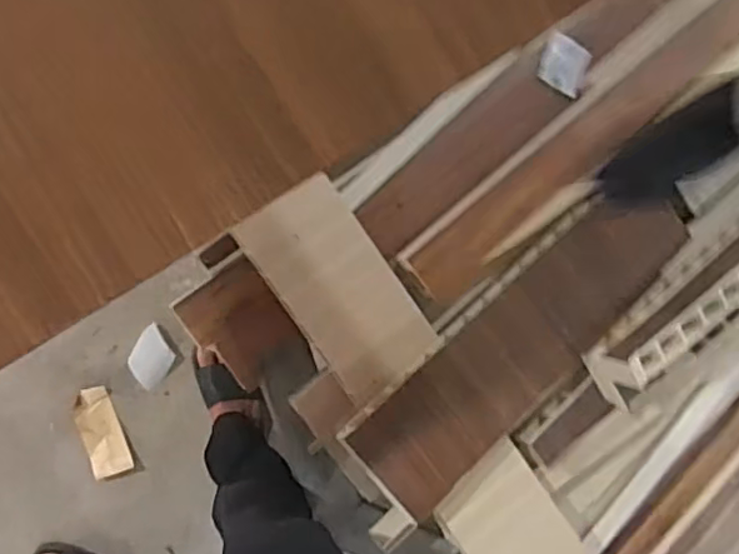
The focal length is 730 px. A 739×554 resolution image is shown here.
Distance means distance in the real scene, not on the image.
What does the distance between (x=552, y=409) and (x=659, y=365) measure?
6.13 inches

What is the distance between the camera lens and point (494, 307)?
0.955 m

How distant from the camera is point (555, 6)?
560 mm

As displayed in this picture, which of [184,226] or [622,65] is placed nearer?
[184,226]

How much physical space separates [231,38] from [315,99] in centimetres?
6.8

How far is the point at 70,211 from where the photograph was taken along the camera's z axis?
1.544 feet

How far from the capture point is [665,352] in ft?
3.213

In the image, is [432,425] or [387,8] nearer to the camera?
[387,8]

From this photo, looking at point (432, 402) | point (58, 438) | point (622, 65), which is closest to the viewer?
point (432, 402)

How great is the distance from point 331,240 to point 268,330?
153 mm

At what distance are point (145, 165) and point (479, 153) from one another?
2.203 feet

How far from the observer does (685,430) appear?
1.163 meters

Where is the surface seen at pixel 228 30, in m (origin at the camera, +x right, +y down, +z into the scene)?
(-0.096, -0.163, 0.491)

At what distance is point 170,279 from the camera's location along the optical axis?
1.273m

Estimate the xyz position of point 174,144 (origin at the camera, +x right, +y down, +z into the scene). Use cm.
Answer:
(-13.1, -8.7, 48.2)

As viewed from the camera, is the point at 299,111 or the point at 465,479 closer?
the point at 299,111

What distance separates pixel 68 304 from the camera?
46.9 centimetres

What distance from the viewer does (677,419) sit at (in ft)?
3.736

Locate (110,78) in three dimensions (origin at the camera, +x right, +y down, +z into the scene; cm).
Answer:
(-17.1, -12.9, 47.5)

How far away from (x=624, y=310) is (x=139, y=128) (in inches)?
30.39

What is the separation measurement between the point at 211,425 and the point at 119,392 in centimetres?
17.6

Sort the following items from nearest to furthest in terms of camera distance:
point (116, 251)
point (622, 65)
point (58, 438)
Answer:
point (116, 251) → point (622, 65) → point (58, 438)

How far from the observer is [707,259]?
107.5 centimetres
